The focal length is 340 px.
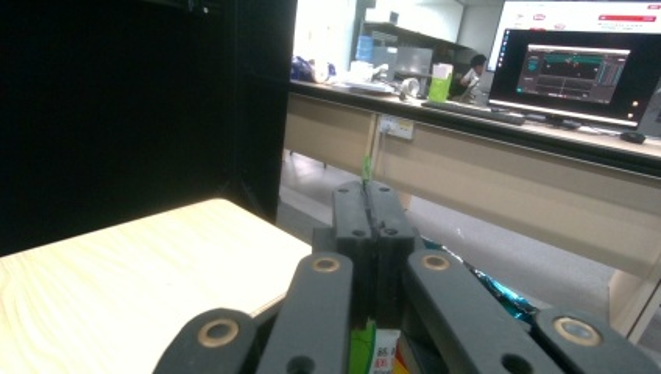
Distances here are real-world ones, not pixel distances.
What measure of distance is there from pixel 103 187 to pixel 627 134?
197.6 cm

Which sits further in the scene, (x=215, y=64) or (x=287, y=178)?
(x=287, y=178)

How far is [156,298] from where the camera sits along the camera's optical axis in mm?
390

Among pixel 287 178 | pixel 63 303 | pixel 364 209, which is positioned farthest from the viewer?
pixel 287 178

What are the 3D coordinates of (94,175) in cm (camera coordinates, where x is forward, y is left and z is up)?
(115.0, 80.5, 4.8)

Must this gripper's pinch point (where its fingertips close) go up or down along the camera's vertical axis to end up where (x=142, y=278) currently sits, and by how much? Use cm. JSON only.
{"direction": "down", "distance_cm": 10.2}

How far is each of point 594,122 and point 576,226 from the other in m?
0.494

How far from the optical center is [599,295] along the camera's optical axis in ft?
5.299

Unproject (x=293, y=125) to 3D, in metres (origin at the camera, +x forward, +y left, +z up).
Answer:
(1.902, 0.201, 0.358)

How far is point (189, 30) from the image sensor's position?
4.053 feet

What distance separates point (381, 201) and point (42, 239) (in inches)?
54.55

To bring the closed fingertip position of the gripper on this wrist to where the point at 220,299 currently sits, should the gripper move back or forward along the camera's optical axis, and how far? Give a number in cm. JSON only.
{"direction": "forward", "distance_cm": 29.2}

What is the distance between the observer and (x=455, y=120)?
0.979m

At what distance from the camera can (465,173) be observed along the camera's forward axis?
55.96 inches

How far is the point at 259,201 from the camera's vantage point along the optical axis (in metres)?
1.536

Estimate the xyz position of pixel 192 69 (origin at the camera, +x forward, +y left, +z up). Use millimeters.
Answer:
(1290, 525, 459)

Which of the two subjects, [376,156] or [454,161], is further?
[376,156]

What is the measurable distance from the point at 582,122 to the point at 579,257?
35.06 inches

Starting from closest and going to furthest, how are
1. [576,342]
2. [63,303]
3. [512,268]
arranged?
[576,342], [63,303], [512,268]

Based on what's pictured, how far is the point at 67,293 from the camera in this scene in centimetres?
37.7

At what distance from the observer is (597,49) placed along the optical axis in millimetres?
1346

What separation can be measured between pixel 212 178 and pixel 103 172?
1.416ft

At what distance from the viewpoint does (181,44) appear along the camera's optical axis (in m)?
1.230

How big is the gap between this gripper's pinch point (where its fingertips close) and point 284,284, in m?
0.362

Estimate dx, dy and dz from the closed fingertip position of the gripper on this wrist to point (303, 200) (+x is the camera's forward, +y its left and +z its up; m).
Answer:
(1.999, 0.174, -0.060)

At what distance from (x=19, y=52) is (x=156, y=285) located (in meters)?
0.950

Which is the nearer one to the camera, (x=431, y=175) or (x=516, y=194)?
(x=516, y=194)
